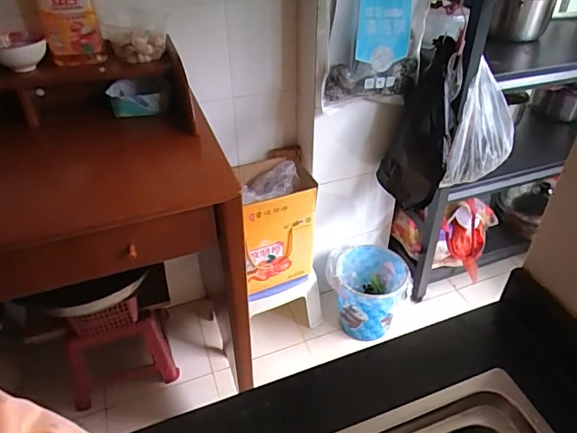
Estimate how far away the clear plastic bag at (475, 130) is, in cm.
115.1
